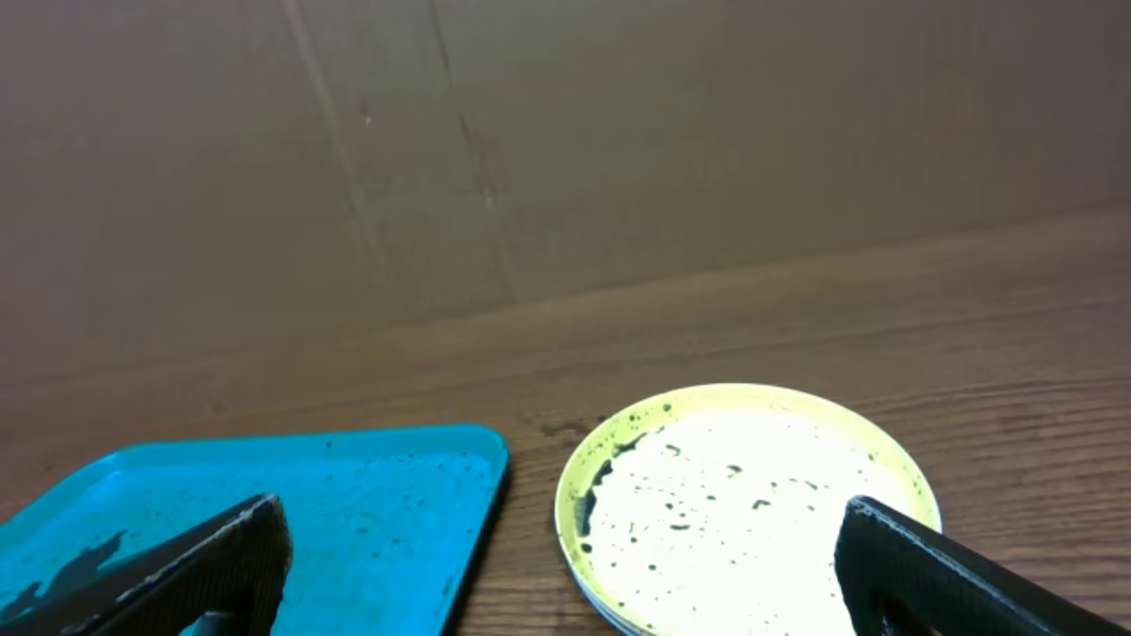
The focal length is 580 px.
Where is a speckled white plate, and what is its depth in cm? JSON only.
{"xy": [713, 477], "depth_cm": 32.7}
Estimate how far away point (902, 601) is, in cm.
7.8
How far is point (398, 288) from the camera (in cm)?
65.2
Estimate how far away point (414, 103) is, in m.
0.559
